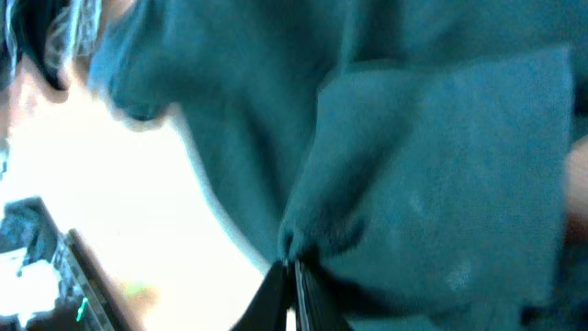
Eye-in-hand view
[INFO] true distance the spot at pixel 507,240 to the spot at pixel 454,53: 8 centimeters
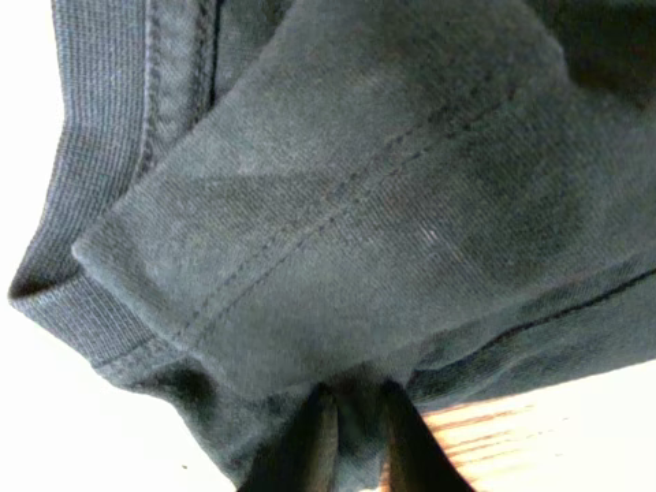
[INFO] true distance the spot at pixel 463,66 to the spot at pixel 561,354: 8 centimeters
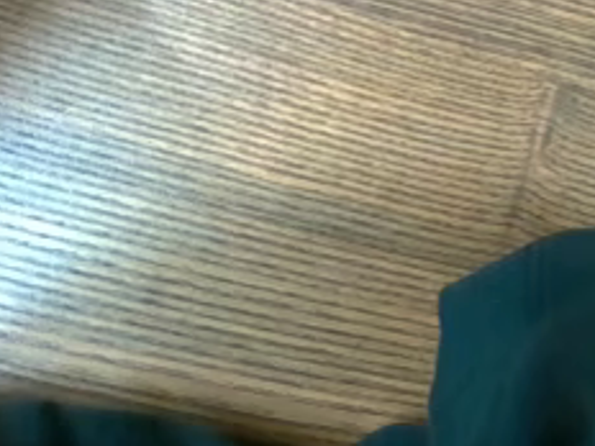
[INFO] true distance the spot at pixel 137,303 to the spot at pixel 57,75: 5 centimeters
